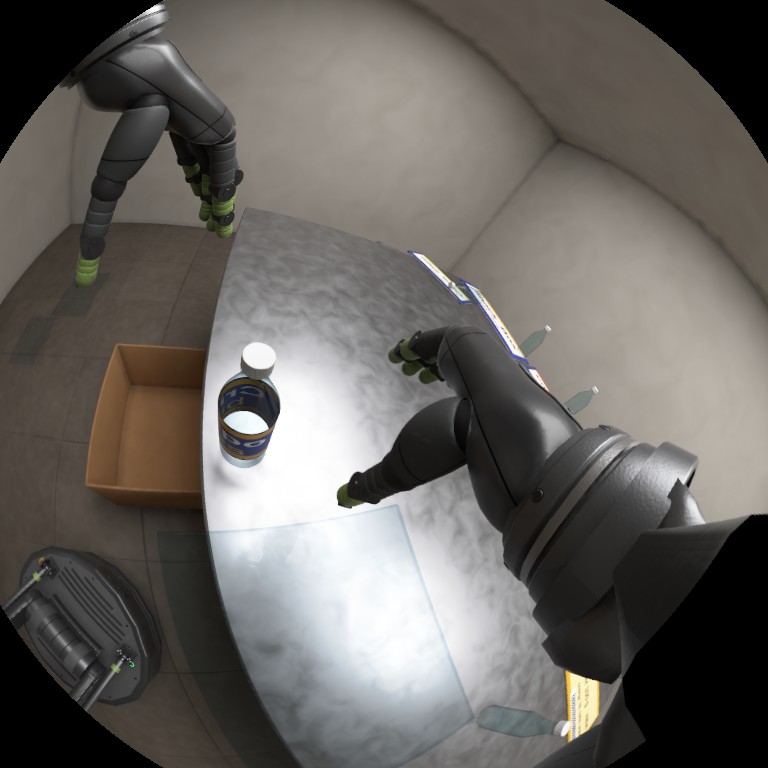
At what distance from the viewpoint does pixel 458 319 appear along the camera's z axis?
105.2 centimetres

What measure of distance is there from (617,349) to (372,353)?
204.6cm

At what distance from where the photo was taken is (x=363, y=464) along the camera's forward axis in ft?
1.473

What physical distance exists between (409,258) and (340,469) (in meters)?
1.133

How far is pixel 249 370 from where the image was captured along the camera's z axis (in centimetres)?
21.2

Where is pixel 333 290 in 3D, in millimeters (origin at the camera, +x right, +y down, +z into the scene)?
(-144, -266, 719)

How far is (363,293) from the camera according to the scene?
789 mm

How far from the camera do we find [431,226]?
2457 mm

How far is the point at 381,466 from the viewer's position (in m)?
0.128

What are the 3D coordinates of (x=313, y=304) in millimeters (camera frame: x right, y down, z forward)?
(-178, -201, 637)

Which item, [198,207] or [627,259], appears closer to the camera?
[627,259]

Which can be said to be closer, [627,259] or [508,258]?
[627,259]

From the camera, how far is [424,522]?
434 millimetres

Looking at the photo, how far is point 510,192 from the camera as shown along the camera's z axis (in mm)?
2206

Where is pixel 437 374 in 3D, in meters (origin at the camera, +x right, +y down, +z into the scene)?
(0.044, -0.008, 0.216)

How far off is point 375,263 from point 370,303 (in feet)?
1.028

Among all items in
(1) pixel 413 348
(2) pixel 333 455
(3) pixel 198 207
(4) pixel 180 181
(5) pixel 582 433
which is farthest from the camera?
(3) pixel 198 207

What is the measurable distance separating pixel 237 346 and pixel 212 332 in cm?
6.2

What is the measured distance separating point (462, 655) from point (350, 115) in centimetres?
279.8

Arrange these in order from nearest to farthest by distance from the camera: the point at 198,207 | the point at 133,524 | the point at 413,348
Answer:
the point at 413,348, the point at 133,524, the point at 198,207

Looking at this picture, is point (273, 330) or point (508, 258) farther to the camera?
point (508, 258)

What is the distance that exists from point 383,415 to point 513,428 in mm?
471

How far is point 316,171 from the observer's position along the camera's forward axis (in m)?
1.675
